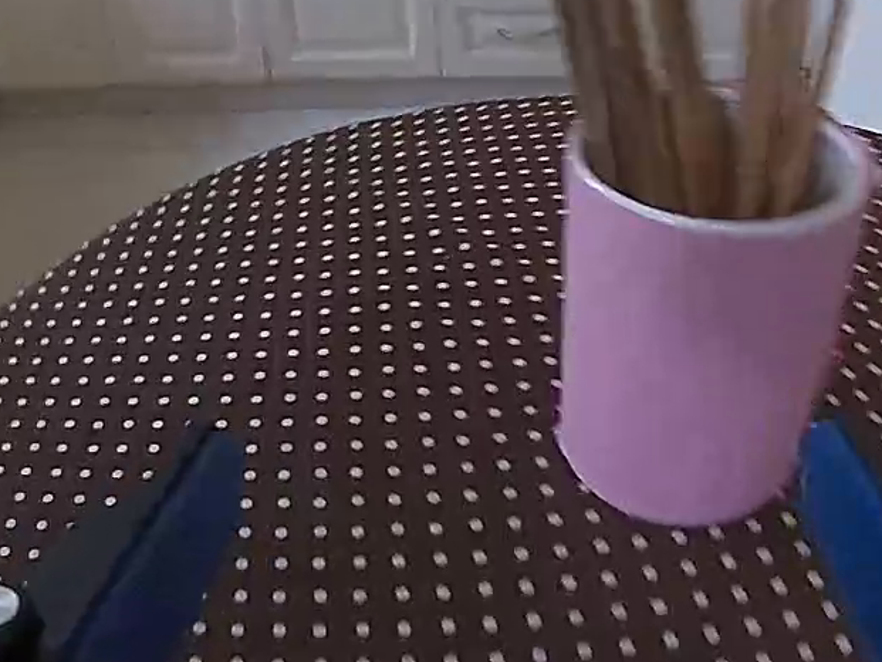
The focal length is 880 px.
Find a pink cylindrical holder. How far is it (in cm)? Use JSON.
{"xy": [700, 328], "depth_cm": 21.1}
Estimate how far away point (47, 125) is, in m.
1.94
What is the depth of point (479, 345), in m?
0.32
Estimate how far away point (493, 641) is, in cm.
22.0
